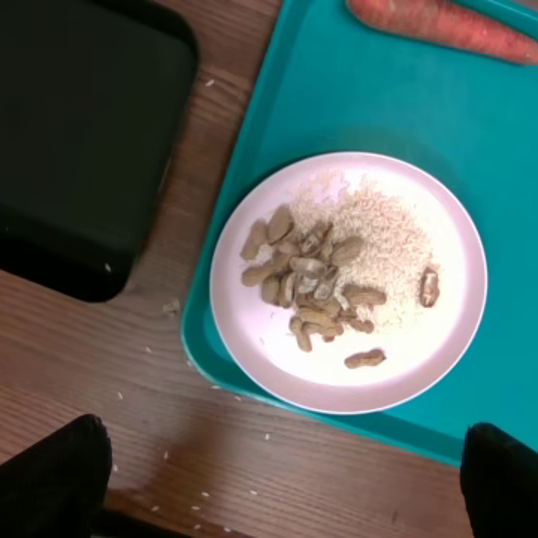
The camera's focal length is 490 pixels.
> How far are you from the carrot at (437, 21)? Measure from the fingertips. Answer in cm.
Looks like 27 cm.
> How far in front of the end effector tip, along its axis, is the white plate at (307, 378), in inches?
9 in from the fingertips.
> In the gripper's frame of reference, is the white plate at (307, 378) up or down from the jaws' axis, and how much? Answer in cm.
It's 16 cm down.
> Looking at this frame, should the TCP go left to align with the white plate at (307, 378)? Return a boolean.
False
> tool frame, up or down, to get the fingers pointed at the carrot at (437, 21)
Move up.
